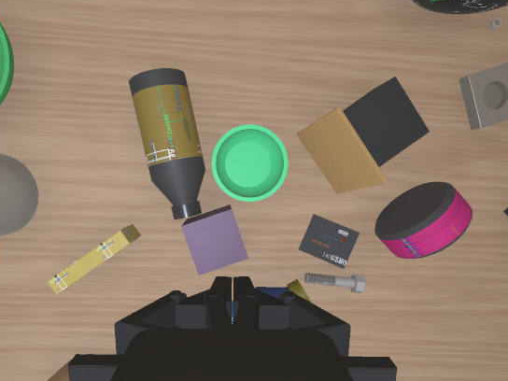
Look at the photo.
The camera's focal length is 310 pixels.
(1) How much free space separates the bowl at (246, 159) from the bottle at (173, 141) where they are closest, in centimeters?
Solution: 0.7 cm.
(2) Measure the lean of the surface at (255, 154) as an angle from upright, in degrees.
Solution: 90°.
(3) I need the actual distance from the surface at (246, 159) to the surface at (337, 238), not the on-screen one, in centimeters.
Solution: 13.9 cm.
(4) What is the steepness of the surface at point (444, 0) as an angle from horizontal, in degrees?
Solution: 76°.
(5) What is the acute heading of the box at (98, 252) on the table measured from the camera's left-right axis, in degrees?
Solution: 34°.
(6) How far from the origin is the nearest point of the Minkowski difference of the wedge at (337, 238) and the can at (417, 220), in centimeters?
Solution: 1.6 cm.
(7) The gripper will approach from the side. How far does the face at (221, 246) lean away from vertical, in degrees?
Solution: 90°.
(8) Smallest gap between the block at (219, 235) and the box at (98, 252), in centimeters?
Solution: 5.5 cm.
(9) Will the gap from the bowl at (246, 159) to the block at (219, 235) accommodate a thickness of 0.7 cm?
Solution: Yep.
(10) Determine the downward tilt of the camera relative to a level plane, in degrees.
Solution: 83°.
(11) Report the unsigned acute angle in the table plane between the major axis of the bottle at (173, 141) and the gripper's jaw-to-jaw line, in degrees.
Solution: 78°.
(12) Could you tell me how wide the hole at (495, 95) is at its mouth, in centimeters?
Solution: 3.0 cm.
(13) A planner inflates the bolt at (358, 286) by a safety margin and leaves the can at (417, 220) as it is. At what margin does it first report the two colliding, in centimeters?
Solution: 4.3 cm.
